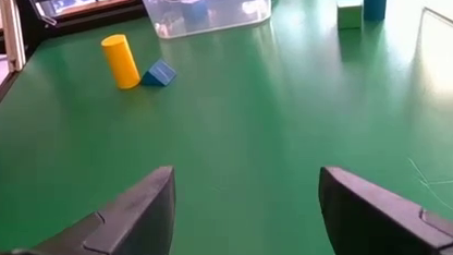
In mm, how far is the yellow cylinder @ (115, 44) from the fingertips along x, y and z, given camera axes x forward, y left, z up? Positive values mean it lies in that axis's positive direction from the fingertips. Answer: (307, 131, 108)
